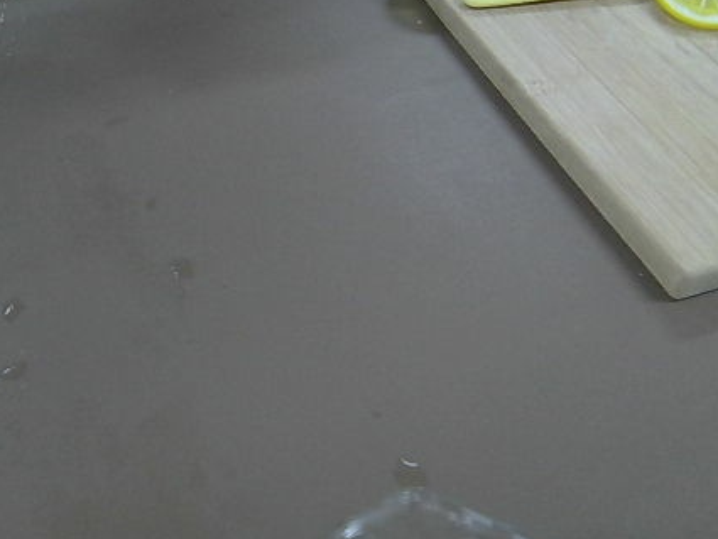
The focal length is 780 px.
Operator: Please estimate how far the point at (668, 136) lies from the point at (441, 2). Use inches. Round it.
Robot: 7 in
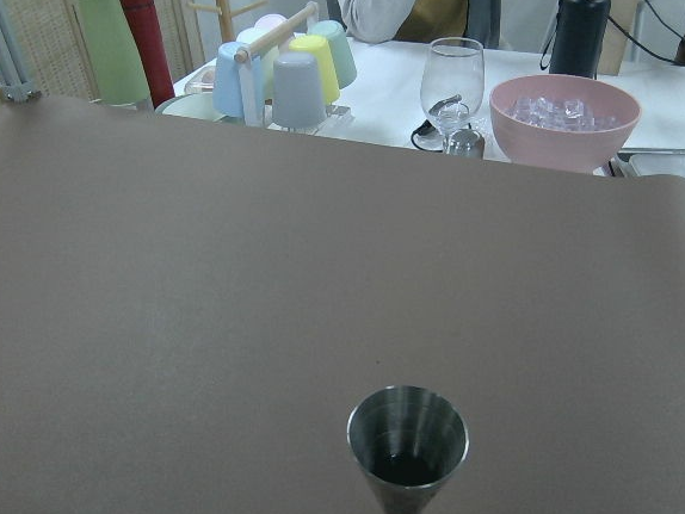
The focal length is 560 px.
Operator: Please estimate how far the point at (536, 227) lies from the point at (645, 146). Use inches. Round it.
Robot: 18 in
